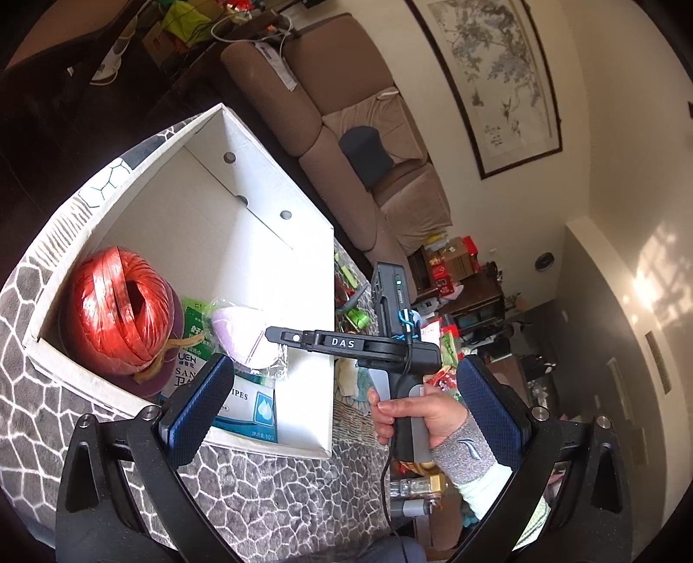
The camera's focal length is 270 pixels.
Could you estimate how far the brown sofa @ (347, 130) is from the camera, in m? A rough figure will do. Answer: 1.36 m
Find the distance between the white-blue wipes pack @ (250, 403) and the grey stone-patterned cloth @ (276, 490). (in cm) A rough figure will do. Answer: 14 cm
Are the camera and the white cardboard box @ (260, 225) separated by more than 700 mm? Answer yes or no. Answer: No
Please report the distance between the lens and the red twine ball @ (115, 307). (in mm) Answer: 127 mm
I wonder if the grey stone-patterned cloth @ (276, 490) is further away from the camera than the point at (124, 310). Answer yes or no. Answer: Yes
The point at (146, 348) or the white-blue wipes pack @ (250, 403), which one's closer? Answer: The point at (146, 348)
